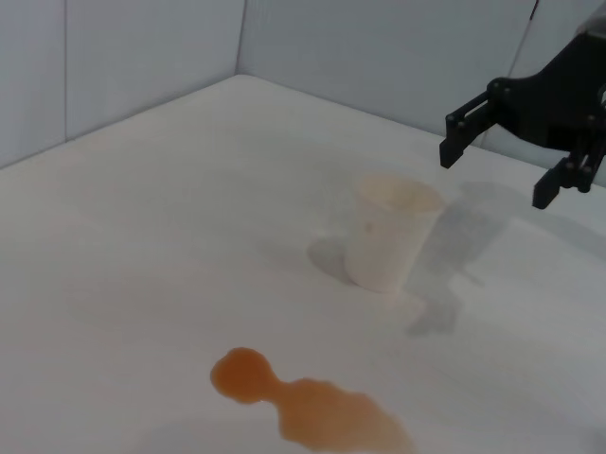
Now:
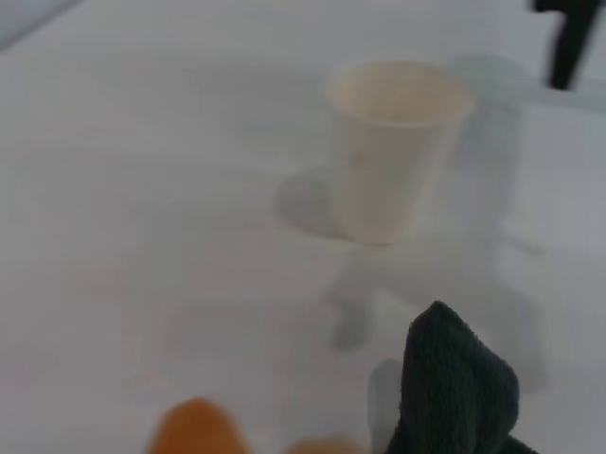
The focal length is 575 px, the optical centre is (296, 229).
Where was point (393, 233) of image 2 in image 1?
[388, 289]
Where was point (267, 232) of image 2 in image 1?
[305, 270]
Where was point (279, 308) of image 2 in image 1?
[305, 313]
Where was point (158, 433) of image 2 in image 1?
[222, 356]
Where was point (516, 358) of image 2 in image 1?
[451, 375]
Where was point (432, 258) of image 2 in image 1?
[411, 310]
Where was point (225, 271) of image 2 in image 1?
[274, 285]
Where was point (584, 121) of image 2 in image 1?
[543, 255]
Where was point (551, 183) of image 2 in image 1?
[506, 287]
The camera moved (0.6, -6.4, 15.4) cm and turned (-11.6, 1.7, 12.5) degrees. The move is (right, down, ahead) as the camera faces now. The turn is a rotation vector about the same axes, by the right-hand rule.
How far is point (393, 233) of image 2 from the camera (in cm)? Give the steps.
Same point in image 1: (388, 289)
Lens distortion: small
Corrected for the turn = (388, 289) rotated by (11.6, -1.7, -12.5) degrees = (369, 154)
Disparity in y = 154 - 233 = -79 px
Pixels from centre = 154 - 229 = -75 px
Depth = (focal length × move down - pixels from centre × move ahead) / disparity = (575 × (-6.4) - (-75) × 15.4) / (-79) = (-3680 - (-1155)) / (-79) = -2525 / (-79) = 32.0 cm
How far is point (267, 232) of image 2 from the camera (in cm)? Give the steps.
Same point in image 1: (305, 270)
Lens distortion: small
Corrected for the turn = (305, 270) rotated by (11.6, -1.7, -12.5) degrees = (284, 153)
Disparity in y = 153 - 232 = -79 px
Pixels from centre = 153 - 229 = -76 px
Depth = (focal length × move down - pixels from centre × move ahead) / disparity = (575 × (-6.4) - (-76) × 15.4) / (-79) = (-3680 - (-1170.4)) / (-79) = -2509.6 / (-79) = 31.8 cm
